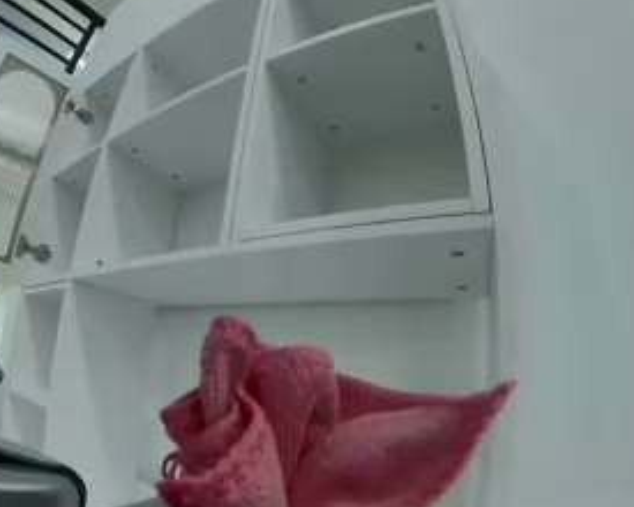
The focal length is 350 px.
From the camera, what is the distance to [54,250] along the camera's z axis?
767mm

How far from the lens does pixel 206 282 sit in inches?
20.59

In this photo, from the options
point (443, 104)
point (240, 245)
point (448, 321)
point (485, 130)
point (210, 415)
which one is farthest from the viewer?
point (443, 104)

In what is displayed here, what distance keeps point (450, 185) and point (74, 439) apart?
819 mm

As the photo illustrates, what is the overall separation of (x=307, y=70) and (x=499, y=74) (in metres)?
0.367

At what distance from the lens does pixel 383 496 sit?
66mm

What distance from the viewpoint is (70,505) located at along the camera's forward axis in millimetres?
91

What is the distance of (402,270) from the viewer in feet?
1.333

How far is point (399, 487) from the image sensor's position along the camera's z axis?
67mm

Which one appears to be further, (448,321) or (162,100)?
(162,100)

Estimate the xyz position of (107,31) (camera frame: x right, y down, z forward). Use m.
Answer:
(-1.387, -1.631, 2.055)

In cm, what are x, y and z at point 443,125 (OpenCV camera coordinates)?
(22.0, -22.5, 60.1)

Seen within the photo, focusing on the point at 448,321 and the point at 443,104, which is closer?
the point at 448,321

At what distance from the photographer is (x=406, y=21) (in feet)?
1.412

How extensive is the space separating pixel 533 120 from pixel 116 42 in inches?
86.43

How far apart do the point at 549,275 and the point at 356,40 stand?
0.417 meters

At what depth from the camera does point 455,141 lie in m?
0.592

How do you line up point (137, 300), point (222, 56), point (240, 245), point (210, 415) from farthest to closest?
point (222, 56) → point (137, 300) → point (240, 245) → point (210, 415)

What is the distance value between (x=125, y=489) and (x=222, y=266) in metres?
0.582

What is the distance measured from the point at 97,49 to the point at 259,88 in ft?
7.614

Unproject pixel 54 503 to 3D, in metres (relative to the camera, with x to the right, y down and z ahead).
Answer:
(-0.097, 0.090, 0.085)

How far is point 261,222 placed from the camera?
1.474 feet

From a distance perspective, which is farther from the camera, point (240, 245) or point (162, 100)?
point (162, 100)
